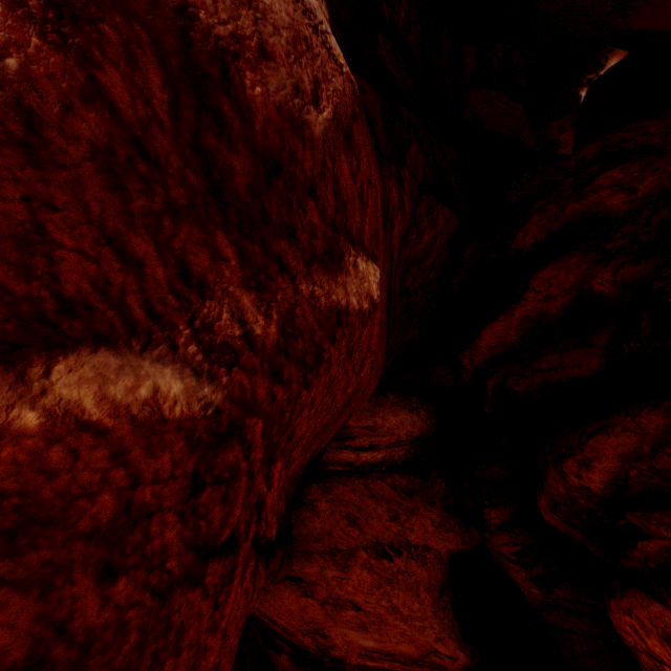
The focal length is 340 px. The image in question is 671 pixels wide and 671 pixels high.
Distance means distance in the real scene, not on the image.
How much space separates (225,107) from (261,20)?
0.72 m

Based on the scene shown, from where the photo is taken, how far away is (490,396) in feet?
22.8

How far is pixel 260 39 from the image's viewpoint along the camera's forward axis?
211cm

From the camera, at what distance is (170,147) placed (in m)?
1.70

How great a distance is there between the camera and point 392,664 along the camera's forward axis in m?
6.96

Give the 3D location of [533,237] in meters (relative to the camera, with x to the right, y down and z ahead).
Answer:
(3.36, -1.67, 5.71)

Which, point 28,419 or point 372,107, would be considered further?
point 372,107

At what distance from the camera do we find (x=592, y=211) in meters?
5.10

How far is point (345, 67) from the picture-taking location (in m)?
2.96

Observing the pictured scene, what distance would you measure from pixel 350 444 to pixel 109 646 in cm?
643

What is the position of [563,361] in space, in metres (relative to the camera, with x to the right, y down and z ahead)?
(3.62, 0.41, 5.33)

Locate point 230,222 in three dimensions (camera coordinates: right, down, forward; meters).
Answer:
(-0.63, -0.68, 2.02)

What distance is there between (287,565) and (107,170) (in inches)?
265

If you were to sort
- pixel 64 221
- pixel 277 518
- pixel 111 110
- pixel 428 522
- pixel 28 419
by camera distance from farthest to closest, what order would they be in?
pixel 428 522 > pixel 277 518 > pixel 111 110 > pixel 64 221 > pixel 28 419

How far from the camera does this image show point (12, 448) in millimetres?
1187

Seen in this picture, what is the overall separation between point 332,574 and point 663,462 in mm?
6148

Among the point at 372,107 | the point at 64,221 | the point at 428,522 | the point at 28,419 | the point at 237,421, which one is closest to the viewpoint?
the point at 28,419

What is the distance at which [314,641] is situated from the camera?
278 inches

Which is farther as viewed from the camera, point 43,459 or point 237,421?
point 237,421

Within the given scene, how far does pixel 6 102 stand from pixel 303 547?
805cm

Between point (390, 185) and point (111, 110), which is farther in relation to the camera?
point (390, 185)

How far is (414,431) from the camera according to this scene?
8.02 meters

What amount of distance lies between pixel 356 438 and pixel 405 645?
13.8 feet
